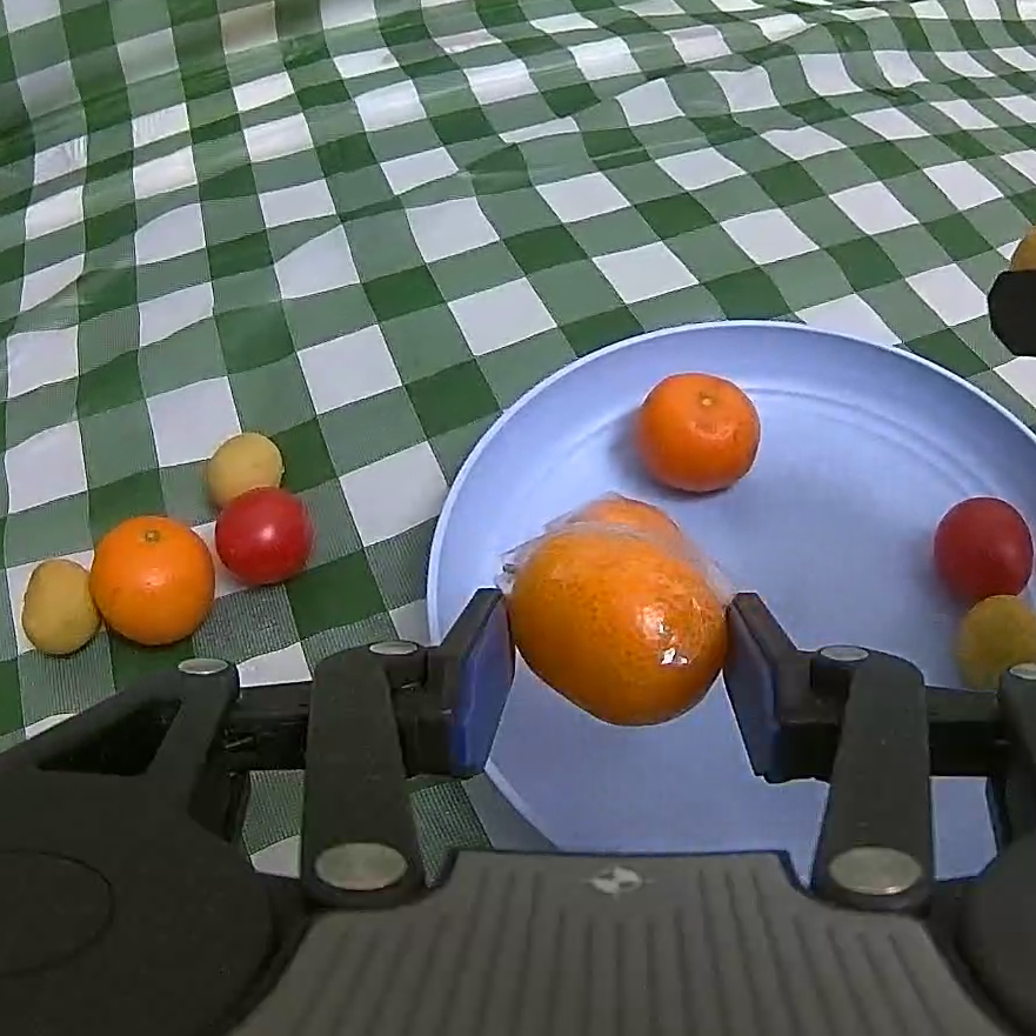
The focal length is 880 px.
Between the claim that the red tomato at <983, 548> is further left than the mandarin at <701, 430> and the claim that the mandarin at <701, 430> is further left than the red tomato at <983, 548>, which is correct, the first claim or the second claim?

The second claim.

Splitting the image down the middle, would the left piece hold more or less of the small yellow-brown fruit at <1001, 640> than the right piece?

Less.

If the red tomato at <983, 548> were turned to face the mandarin at <701, 430>, would it be facing to the right or left in the photo?

Left.

